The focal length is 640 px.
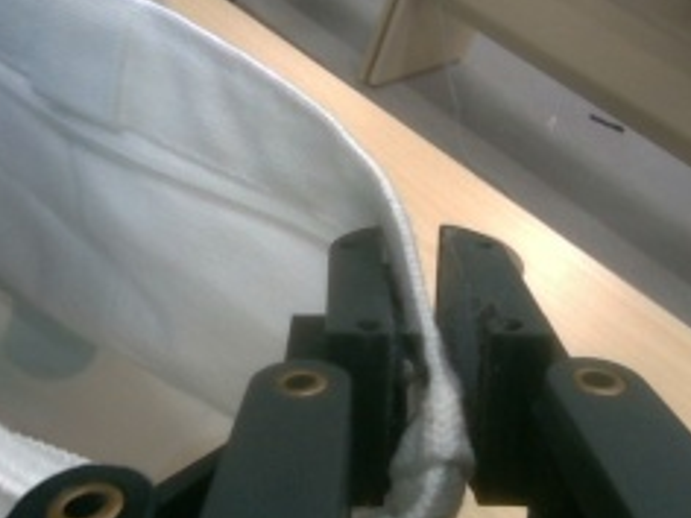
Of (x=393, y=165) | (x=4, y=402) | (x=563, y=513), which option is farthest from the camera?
(x=393, y=165)

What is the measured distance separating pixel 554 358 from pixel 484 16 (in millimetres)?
1779

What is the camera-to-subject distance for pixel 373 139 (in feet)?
1.819

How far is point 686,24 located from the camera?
138.6 centimetres

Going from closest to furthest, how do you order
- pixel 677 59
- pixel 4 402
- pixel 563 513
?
pixel 563 513 < pixel 4 402 < pixel 677 59

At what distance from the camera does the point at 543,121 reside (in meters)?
2.176

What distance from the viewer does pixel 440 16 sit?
6.474 feet

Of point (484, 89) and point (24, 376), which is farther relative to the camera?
point (484, 89)

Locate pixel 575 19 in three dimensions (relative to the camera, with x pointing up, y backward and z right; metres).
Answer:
(0.592, -1.537, 0.566)

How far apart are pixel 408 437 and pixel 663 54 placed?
5.317 feet

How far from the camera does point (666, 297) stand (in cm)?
169.6

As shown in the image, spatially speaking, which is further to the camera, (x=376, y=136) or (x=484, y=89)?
(x=484, y=89)

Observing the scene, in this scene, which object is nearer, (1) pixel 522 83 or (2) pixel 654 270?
(2) pixel 654 270

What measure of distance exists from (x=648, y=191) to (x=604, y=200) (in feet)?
0.773

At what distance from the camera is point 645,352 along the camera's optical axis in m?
0.465

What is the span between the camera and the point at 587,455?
6.0 cm

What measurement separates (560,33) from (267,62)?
1227 mm

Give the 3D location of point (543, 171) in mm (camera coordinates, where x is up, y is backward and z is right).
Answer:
(273, -1953, 611)

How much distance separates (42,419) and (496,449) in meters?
0.291

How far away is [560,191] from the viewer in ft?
6.249

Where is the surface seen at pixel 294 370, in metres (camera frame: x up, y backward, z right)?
(-0.012, -0.072, -0.006)

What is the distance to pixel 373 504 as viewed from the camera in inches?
3.20

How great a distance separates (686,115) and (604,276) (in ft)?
3.878
